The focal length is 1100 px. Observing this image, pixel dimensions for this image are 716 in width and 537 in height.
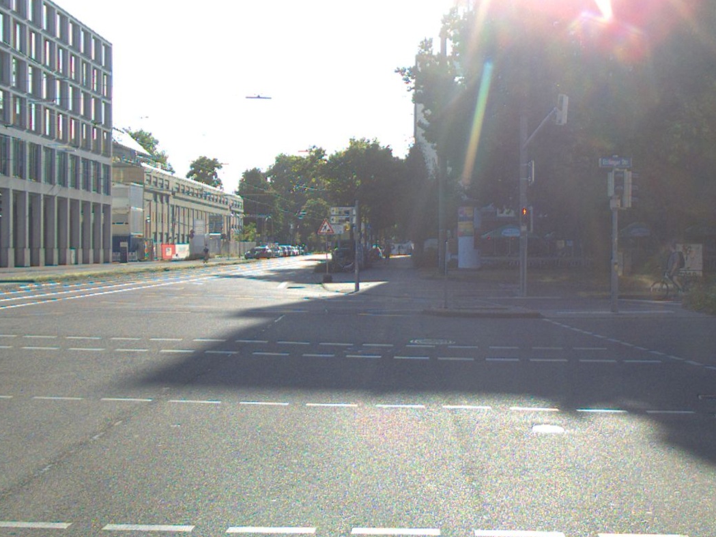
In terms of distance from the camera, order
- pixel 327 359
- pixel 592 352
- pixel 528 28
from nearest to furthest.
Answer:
pixel 327 359
pixel 592 352
pixel 528 28

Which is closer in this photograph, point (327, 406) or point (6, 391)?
point (327, 406)

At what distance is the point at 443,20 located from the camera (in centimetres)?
5127

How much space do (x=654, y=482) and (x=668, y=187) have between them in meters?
40.1

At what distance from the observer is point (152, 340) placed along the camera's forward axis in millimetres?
18316

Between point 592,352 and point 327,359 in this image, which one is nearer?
point 327,359

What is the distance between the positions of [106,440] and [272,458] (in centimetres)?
147

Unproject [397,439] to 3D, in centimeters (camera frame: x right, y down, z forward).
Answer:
(33, 138, 934)

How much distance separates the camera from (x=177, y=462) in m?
8.29

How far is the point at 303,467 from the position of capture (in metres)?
8.10

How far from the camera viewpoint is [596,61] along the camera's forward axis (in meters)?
46.1

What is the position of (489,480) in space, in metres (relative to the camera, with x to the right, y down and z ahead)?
(0.92, 1.41, 7.65)

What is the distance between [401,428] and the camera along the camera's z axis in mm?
9897

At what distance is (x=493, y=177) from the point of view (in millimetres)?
45731

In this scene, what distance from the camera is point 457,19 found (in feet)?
166

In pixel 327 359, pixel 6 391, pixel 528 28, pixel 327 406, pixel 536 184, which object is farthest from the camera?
pixel 536 184

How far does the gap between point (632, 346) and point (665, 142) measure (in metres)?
26.2

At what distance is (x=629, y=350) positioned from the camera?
57.2 ft

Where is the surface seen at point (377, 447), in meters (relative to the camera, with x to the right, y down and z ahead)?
(0.16, 1.38, 8.95)

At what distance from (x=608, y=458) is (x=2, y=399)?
624cm

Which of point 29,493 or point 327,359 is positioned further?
point 327,359

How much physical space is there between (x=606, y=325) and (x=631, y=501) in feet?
49.8

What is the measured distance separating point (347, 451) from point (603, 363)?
25.5 feet
